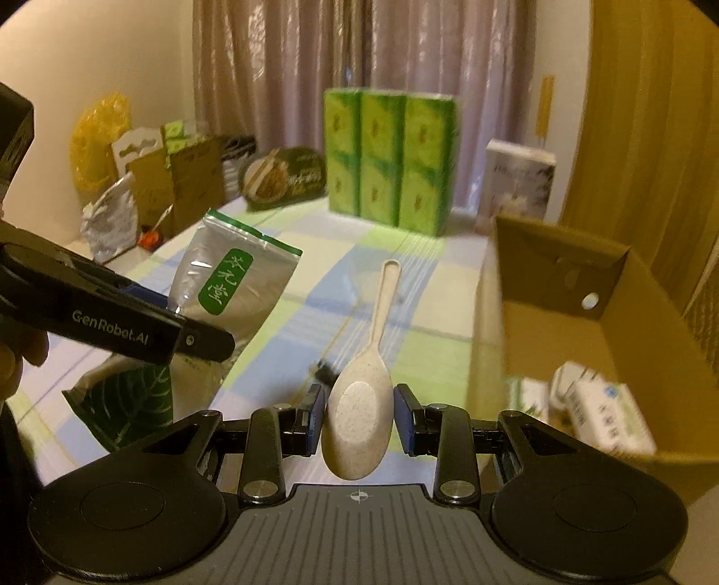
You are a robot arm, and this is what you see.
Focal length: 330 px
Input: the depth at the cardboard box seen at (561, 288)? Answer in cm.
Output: Its depth is about 40.6cm.
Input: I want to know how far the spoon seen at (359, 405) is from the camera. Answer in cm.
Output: About 12.7cm from the camera.
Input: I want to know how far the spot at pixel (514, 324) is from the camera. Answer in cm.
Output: Roughly 40.7cm from the viewpoint.
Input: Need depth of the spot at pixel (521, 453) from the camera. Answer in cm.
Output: The spot at pixel (521, 453) sits about 6.7cm away.
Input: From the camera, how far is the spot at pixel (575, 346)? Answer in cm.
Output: The camera is 37.6cm from the spot at pixel (575, 346).
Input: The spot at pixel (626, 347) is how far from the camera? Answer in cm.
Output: Estimated at 32.4cm.
